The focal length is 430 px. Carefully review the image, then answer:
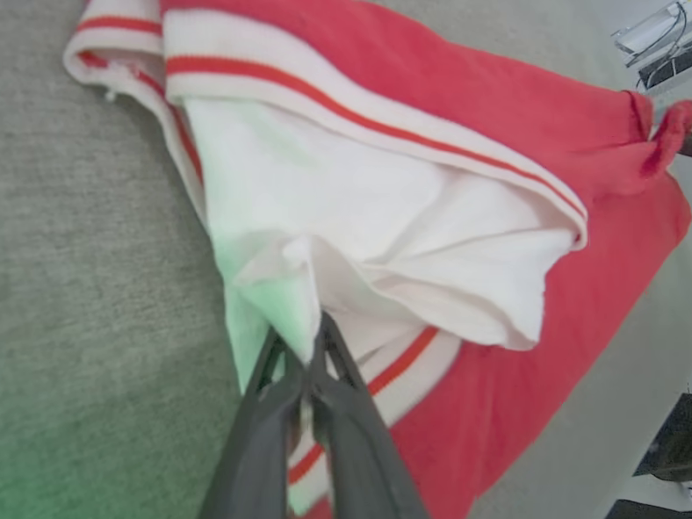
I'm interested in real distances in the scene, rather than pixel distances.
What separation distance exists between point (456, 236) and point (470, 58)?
105 millimetres

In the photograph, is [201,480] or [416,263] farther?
[416,263]

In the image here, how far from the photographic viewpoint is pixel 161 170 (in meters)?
0.110

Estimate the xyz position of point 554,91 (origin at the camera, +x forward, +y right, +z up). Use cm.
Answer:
(27.5, 12.7, 10.3)

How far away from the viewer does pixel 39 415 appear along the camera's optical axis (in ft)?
0.275

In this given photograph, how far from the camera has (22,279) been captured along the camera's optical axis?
3.42 inches

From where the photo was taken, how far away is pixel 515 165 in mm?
199

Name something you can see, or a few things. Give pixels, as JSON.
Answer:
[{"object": "white sleeve", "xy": [360, 218]}]

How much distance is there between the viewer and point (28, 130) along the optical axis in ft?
0.309

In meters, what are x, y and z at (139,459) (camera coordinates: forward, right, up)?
(0.093, -0.046, -0.045)

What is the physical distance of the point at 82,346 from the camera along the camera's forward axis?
0.091m

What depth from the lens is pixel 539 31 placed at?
11.66 inches

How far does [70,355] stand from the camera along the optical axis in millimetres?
89

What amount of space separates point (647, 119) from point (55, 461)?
43.3 centimetres

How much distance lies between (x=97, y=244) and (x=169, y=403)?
4.1cm

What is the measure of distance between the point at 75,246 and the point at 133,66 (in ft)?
0.173

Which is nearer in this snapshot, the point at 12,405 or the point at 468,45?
the point at 12,405

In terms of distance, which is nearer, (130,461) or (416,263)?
(130,461)
